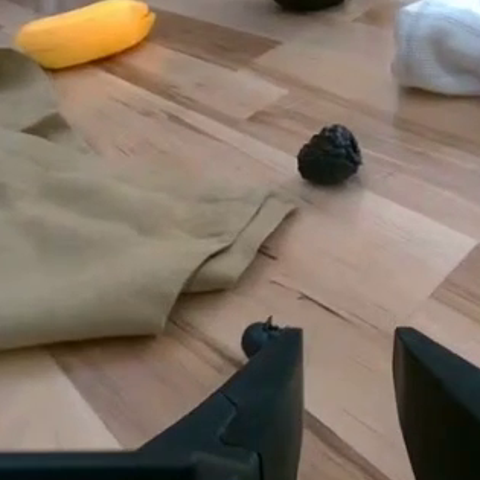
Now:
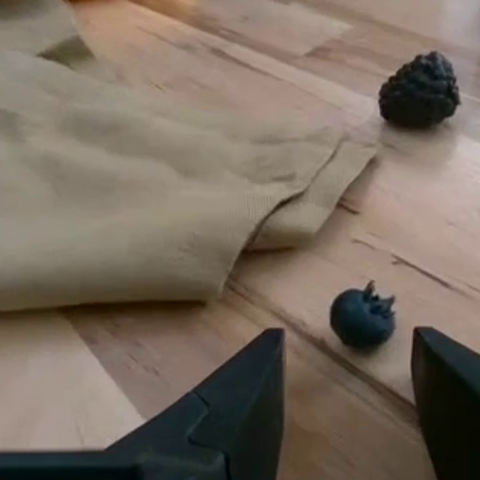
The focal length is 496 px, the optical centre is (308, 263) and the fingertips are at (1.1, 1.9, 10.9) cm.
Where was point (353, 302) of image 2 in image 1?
[256, 332]
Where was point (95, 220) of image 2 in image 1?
[69, 273]
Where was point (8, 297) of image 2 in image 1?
[1, 339]
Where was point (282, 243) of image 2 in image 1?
[213, 286]
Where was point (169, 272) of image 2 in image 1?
[124, 312]
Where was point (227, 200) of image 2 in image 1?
[172, 253]
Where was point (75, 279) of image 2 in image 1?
[53, 323]
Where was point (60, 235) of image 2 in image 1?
[41, 287]
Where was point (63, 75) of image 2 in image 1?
[44, 147]
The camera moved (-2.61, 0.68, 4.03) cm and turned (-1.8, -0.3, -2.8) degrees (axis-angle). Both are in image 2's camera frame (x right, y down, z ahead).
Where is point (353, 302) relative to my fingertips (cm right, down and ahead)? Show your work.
Match in image 1: (256, 332)
Lens distortion: small
Corrected for the turn = (256, 332) rotated by (1.8, 0.3, 2.8) degrees = (256, 314)
Parallax in x = 256 − 353 = -97 px
Pixels from centre = 256 − 308 = -52 px
Depth = (focal length × move right − pixels from centre × move ahead) ÷ parallax = (496 × (-2.61) − (-52) × 4.03) ÷ (-97) = (-1294.56 − (-209.56)) ÷ (-97) = -1085 ÷ (-97) = 11.2 cm
Right of the camera = (x − centre x) × depth ÷ focal length = (353 − 308) × 11.2 ÷ 496 = 1.0 cm
Down from the camera = (y − centre y) × depth ÷ focal length = (302 − 263) × 11.2 ÷ 496 = 0.9 cm
Offset = (right, down, depth) − fingertips = (1.0, 0.9, 11.2) − (1.1, 1.9, 10.9) = (-0.1, -1.0, 0.3) cm
Would the fingertips close on that exact spot? maybe
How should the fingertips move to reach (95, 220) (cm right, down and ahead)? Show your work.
Match in image 1: (69, 273)
Lens distortion: small
Corrected for the turn = (69, 273) rotated by (1.8, 0.3, 2.8) degrees = (72, 246)
Parallax in y = 246 − 220 = 26 px
Pixels from centre = 246 − 263 = -17 px
Depth = (focal length × move down − pixels from centre × move ahead) ÷ parallax = (496 × 0.68 − (-17) × 4.03) ÷ 26 = (337.28 − (-68.51)) ÷ 26 = 405.79 ÷ 26 = 15.6 cm
Right of the camera = (x − centre x) × depth ÷ focal length = (95 − 308) × 15.6 ÷ 496 = -6.7 cm
Down from the camera = (y − centre y) × depth ÷ focal length = (220 − 263) × 15.6 ÷ 496 = -1.4 cm
Offset = (right, down, depth) − fingertips = (-6.7, -1.4, 15.6) − (1.1, 1.9, 10.9) = (-7.8, -3.3, 4.7) cm
Would the fingertips close on that exact spot? no
